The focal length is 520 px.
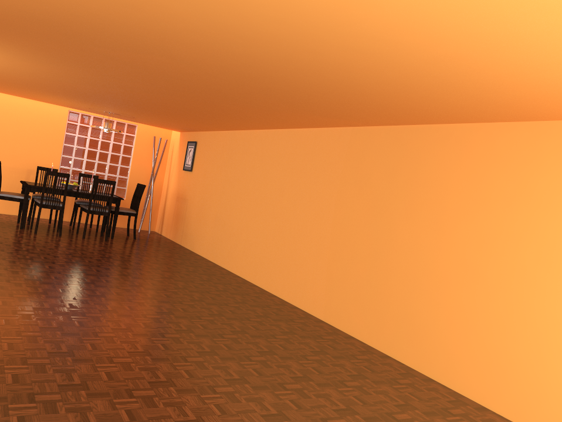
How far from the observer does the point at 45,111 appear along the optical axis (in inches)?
307

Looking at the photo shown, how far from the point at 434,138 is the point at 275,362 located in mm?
1908

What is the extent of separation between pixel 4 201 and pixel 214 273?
3.89m

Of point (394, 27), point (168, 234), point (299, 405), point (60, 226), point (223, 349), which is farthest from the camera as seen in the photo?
point (168, 234)

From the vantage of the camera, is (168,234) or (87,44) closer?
(87,44)

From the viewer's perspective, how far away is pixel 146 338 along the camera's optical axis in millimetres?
3244

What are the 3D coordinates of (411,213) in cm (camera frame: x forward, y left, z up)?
(382, -96, -2)

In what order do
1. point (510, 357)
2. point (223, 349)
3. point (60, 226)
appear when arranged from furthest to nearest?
point (60, 226)
point (223, 349)
point (510, 357)

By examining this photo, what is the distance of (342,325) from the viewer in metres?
4.33

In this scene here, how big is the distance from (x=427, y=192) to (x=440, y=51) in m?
1.74

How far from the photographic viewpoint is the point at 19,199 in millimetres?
6665

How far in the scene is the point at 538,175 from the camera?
3.01 metres

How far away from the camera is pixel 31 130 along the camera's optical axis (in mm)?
7740

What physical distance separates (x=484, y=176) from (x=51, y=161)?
6686 millimetres

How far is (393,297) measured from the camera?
387 centimetres

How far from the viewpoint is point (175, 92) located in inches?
172

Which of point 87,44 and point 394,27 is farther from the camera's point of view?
point 87,44

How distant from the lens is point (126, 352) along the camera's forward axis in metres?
2.94

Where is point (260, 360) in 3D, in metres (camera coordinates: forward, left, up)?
(3.21, 0.12, -0.92)

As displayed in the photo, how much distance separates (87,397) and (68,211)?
6406 millimetres

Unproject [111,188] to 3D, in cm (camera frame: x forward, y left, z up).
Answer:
(845, 277, 36)

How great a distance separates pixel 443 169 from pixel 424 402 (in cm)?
155

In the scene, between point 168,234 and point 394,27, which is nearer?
point 394,27
